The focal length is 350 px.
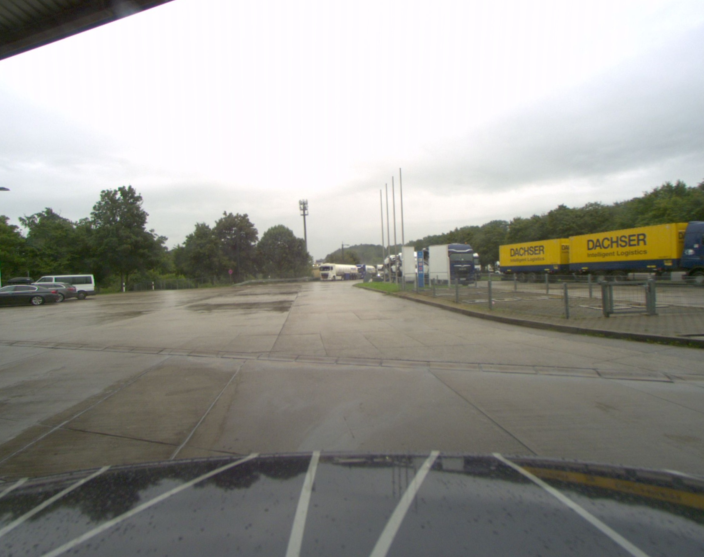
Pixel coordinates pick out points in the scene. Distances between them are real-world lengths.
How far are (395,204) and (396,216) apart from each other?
3.76 feet

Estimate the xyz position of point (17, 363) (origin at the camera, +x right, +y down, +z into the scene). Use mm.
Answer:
(-6921, 1757, 6562)

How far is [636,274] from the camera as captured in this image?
2626 centimetres

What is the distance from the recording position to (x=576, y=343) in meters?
8.04

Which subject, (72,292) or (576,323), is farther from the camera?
(72,292)

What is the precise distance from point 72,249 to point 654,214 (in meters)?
64.5

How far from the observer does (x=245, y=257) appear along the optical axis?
57.6 m

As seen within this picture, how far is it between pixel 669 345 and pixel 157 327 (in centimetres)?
1294

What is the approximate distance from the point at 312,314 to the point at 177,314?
622cm

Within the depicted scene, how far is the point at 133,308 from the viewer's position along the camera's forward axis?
17.6 metres

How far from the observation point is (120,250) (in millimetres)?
38180

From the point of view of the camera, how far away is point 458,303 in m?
14.1

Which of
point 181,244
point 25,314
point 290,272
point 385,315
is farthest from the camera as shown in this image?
point 290,272

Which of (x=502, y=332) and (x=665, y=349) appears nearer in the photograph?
(x=665, y=349)

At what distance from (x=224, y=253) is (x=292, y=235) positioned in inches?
585

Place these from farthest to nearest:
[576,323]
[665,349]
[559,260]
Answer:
[559,260]
[576,323]
[665,349]

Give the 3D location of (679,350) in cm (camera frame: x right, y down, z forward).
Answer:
(577, 129, 693)

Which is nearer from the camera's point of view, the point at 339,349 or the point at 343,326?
the point at 339,349

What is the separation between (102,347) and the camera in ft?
25.6

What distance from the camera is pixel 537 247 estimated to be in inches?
1372

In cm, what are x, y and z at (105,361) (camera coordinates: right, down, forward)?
(-507, 170, 669)

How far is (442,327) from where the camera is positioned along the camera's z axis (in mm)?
10253

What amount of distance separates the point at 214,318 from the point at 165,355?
6.16 m
